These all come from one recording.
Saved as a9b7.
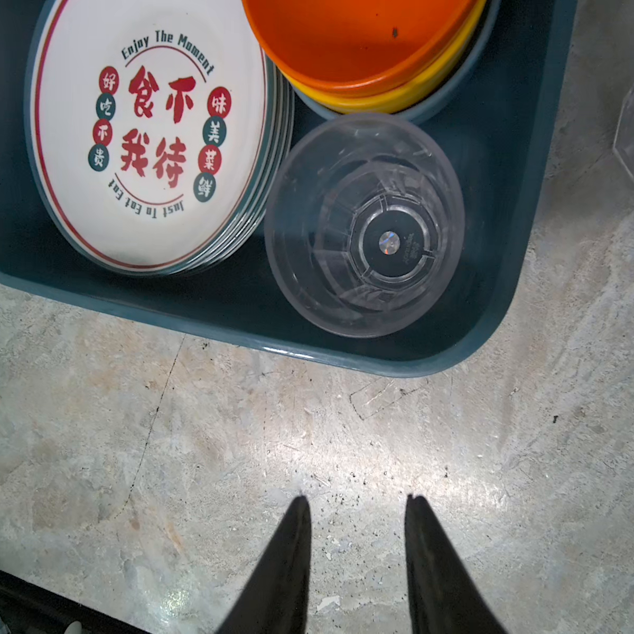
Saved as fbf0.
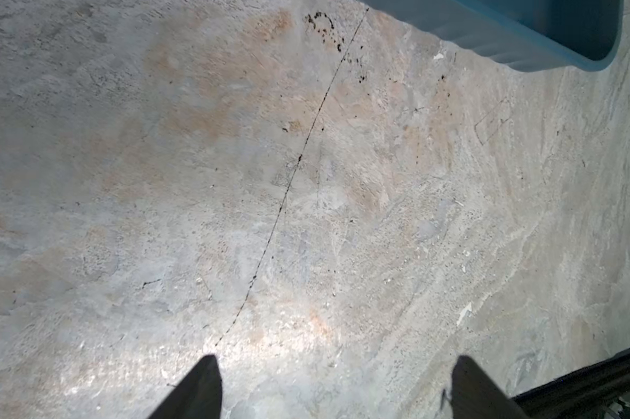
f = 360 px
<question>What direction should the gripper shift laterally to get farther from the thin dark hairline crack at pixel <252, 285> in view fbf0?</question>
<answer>right</answer>
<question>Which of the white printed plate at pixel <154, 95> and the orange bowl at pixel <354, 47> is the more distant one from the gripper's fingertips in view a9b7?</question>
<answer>the white printed plate</answer>
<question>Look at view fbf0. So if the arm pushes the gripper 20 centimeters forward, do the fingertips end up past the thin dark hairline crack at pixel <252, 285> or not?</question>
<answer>yes</answer>
